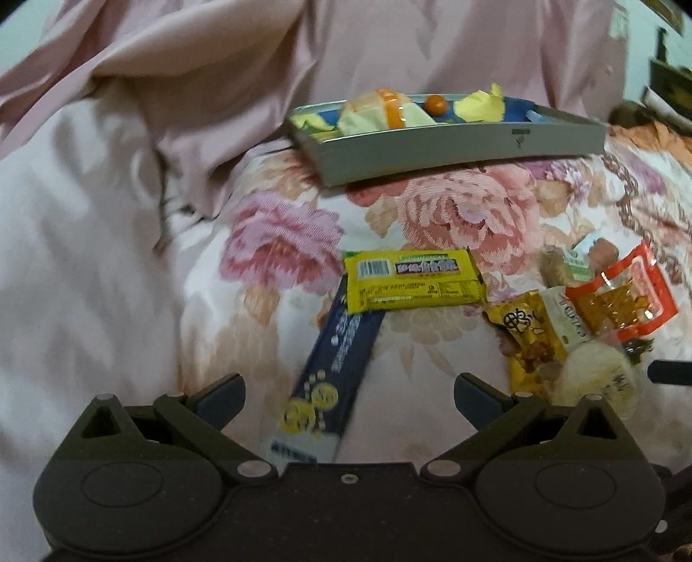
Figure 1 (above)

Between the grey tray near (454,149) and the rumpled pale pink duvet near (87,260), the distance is 26.4 cm.
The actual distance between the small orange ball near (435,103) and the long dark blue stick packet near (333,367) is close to 40.9 cm.
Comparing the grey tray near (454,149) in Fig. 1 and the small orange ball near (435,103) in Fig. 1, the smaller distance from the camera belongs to the grey tray.
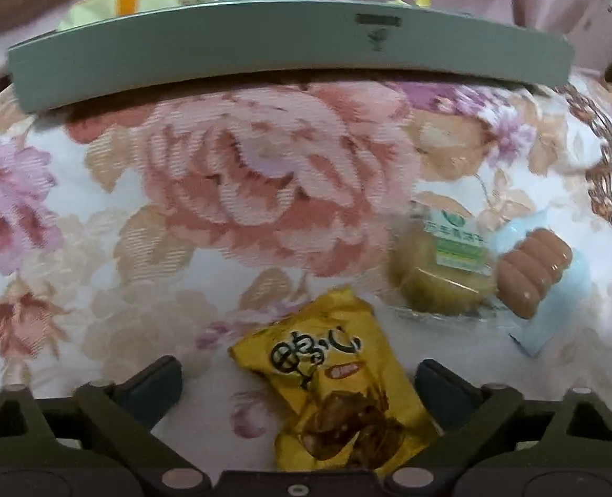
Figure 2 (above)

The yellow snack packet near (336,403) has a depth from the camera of 13.0 cm.
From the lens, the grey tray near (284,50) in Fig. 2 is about 17.1 cm away.
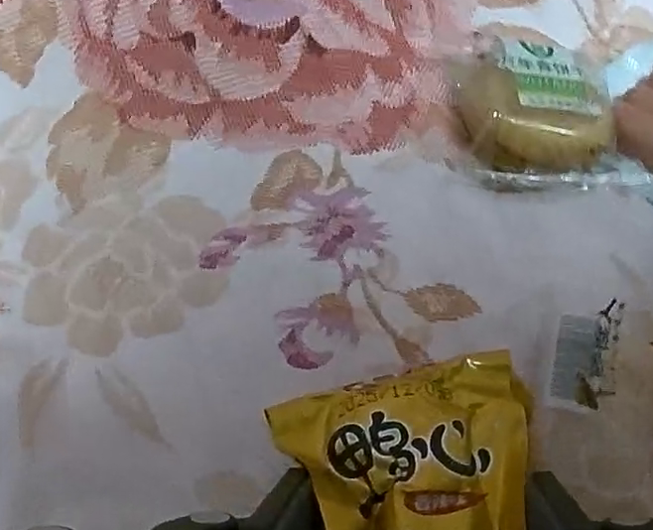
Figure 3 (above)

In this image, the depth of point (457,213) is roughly 22.7 cm.
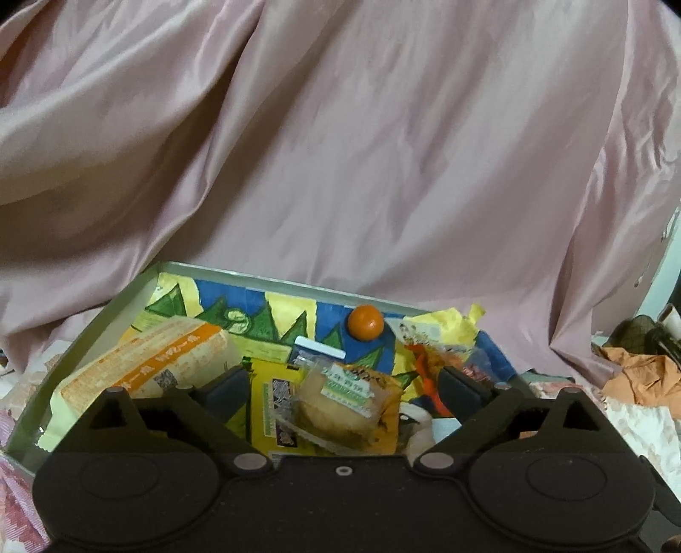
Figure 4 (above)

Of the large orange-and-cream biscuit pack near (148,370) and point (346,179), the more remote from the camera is point (346,179).
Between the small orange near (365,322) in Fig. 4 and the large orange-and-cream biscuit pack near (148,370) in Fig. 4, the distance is 21.1 cm.
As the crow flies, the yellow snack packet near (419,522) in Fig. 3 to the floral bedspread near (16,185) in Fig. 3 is 16.8 cm.
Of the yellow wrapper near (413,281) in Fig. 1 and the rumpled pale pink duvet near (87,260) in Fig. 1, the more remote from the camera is the yellow wrapper.
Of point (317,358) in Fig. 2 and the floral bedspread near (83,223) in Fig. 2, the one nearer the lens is point (317,358) in Fig. 2.
